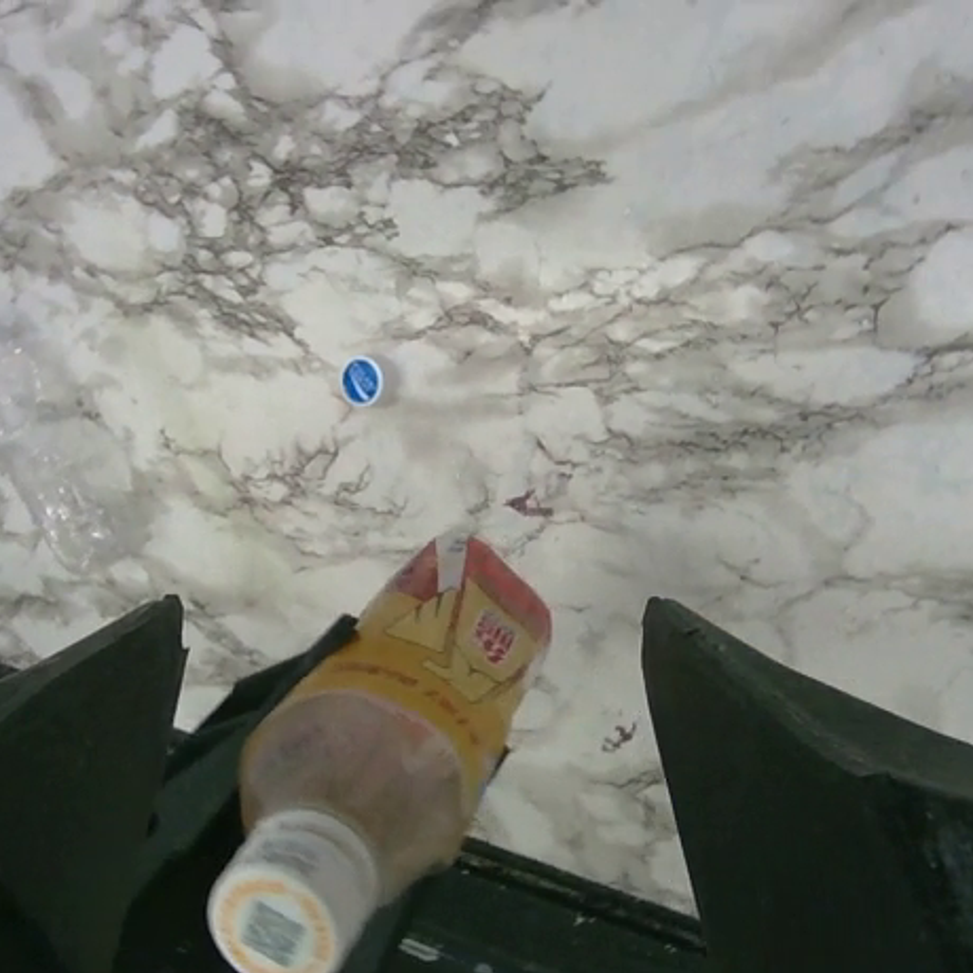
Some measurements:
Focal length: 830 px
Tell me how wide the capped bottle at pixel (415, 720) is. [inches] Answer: 2.3
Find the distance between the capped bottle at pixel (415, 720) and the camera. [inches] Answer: 8.0
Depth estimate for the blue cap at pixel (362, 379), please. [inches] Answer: 18.6
